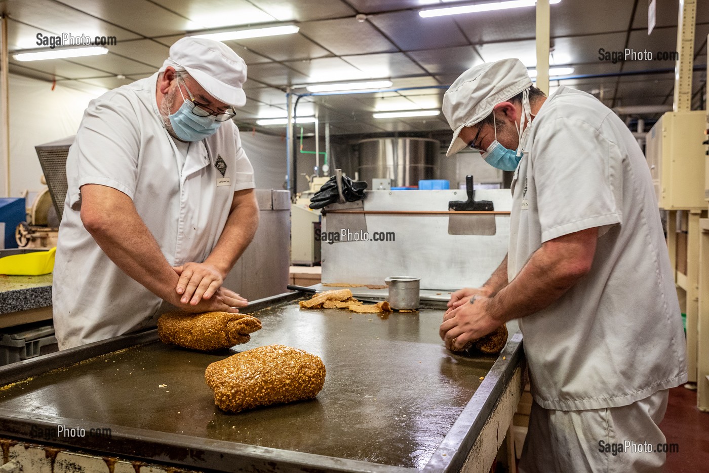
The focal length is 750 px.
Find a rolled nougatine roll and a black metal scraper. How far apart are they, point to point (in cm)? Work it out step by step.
Rolled nougatine roll: at (265, 377), depth ≈ 151.7 cm
Black metal scraper: at (471, 219), depth ≈ 298.2 cm
Offset across the image ≈ 73.5 cm
Depth offset = 298.2 − 151.7 = 146.5 cm
Total distance = √(offset across the image² + depth offset²) = √(73.5² + 146.5²) = 163.9 cm
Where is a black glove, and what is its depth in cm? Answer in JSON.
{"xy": [333, 194], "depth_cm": 305.3}
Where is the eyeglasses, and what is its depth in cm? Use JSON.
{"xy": [207, 110], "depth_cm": 203.0}
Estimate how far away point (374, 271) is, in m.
3.094
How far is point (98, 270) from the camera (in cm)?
199.0
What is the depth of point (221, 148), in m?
2.229
